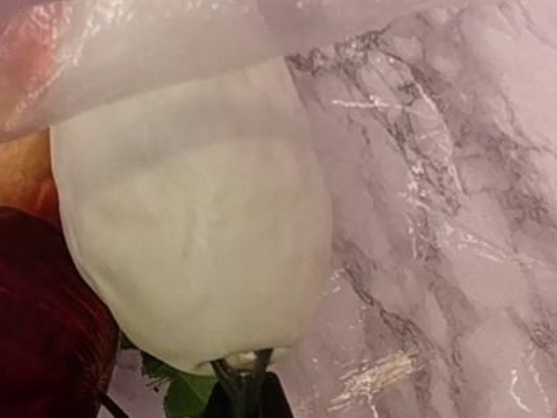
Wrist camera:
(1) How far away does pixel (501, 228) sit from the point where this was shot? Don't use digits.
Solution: two hundred ten millimetres
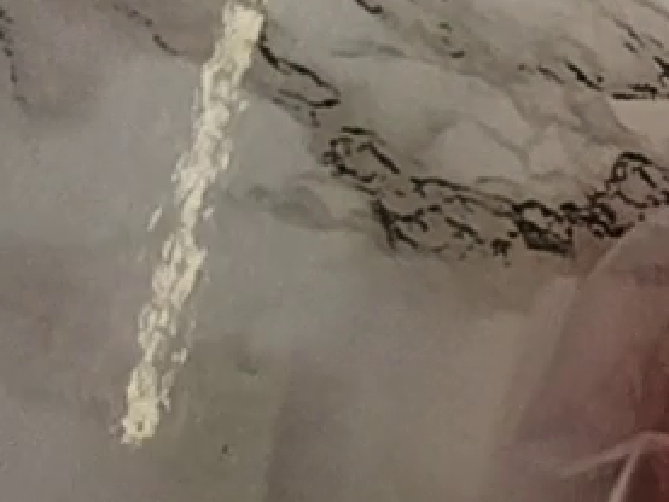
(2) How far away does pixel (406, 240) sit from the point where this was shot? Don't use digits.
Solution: ninety-three millimetres
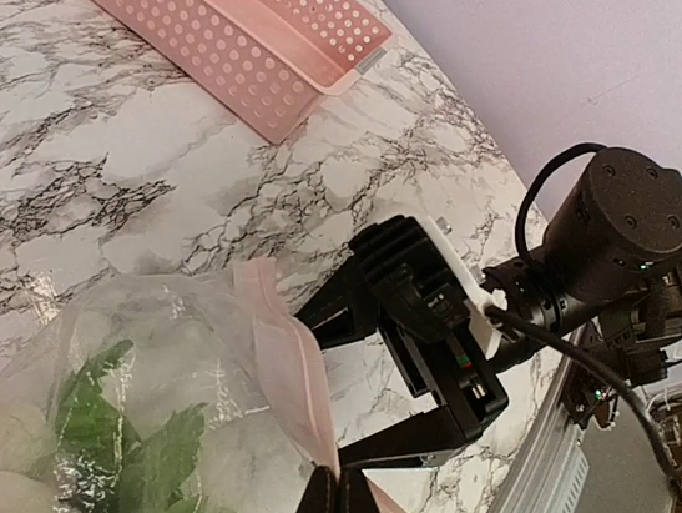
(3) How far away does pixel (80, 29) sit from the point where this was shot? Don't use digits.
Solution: two hundred ninety-four millimetres
